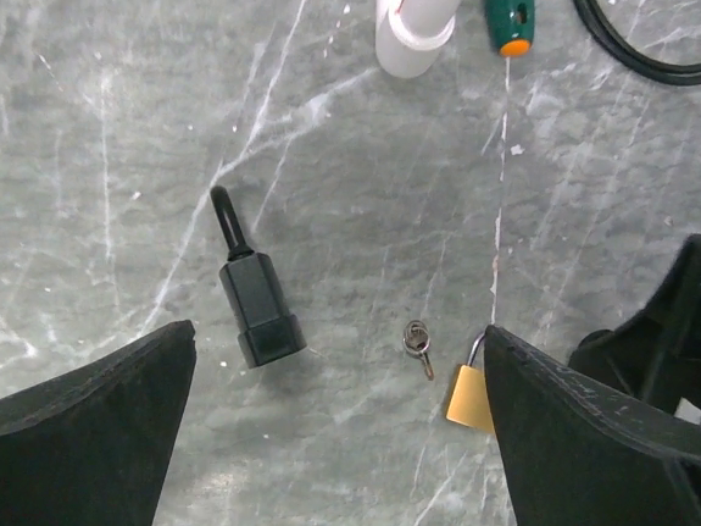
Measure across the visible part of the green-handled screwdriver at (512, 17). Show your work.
True span ≈ 2.7 cm
Endpoints: (485, 17), (534, 17)
Span in the image = 534 - 485 = 49 px
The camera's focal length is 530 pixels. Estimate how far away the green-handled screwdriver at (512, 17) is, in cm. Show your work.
Depth = focal length × true span / span in the image = 530 × 2.7 / 49 = 29.2 cm
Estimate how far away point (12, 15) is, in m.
0.27
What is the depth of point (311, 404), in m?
0.28
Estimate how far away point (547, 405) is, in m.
0.10
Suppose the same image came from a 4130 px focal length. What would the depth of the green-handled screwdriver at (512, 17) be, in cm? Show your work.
Depth = focal length × true span / span in the image = 4130 × 2.7 / 49 = 227.6 cm
